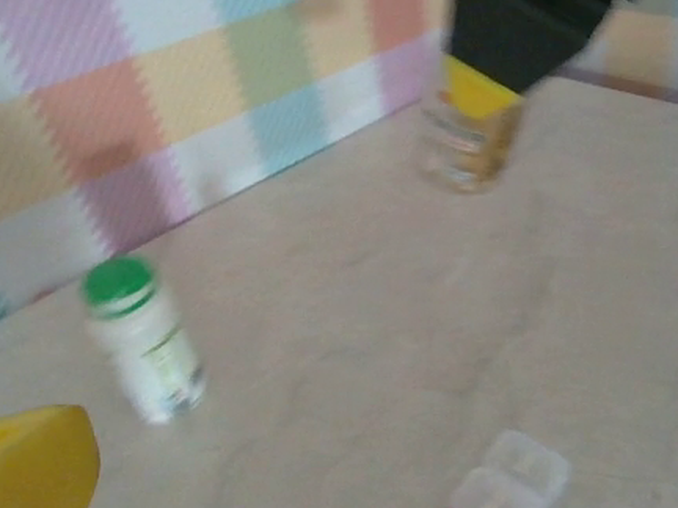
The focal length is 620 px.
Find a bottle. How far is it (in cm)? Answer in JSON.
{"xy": [134, 322], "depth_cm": 35.6}
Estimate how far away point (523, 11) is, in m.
0.231
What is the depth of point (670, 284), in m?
0.453
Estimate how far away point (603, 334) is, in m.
0.419
